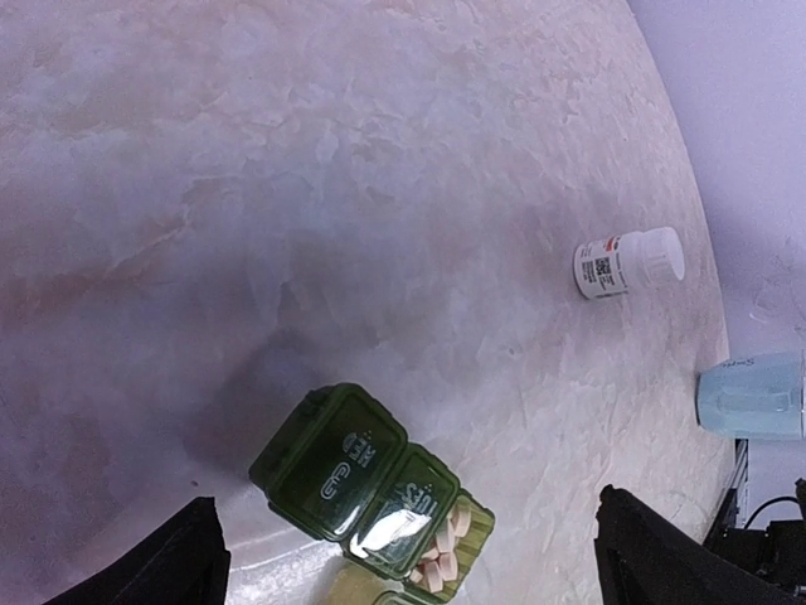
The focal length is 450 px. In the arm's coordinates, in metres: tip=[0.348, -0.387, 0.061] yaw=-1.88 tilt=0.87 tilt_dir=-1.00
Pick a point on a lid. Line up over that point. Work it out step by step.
Lid: at (320, 472)
Going straight down, the gripper lands at: (354, 501)
Gap right in the image ≈ -0.009 m
Gap up in the image ≈ 0.010 m
Image right, in the arm's axes = (cos(yaw), sin(yaw)) = (cos(-1.88), sin(-1.88)) = (-0.304, -0.953)
Image up, in the arm's axes = (-sin(yaw), cos(yaw)) = (0.953, -0.304)
Move = gap right × image right + gap up × image up = -0.009 × (-0.304, -0.953) + 0.010 × (0.953, -0.304) = (0.012, 0.006) m
New position = tip + move = (0.348, -0.387) + (0.012, 0.006) = (0.360, -0.381) m
Length of the move = √(0.012² + 0.006²) = 0.013 m
Lined up before the move (within 0.02 m)? 0.013 < 0.02, so yes
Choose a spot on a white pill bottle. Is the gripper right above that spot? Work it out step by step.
White pill bottle: at (625, 264)
Going straight down, the gripper lands at: (354, 501)
Gap right in the image ≈ 0.157 m
Gap up in the image ≈ 0.088 m
Image right, in the arm's axes = (cos(yaw), sin(yaw)) = (cos(-1.88), sin(-1.88)) = (-0.304, -0.953)
Image up, in the arm's axes = (-sin(yaw), cos(yaw)) = (0.953, -0.304)
Move = gap right × image right + gap up × image up = 0.157 × (-0.304, -0.953) + 0.088 × (0.953, -0.304) = (0.036, -0.176) m
New position = tip + move = (0.348, -0.387) + (0.036, -0.176) = (0.384, -0.563) m
Length of the move = √(0.036² + (-0.176)²) = 0.180 m
Lined up (within 0.02 m)? 0.180 ≥ 0.02, so no
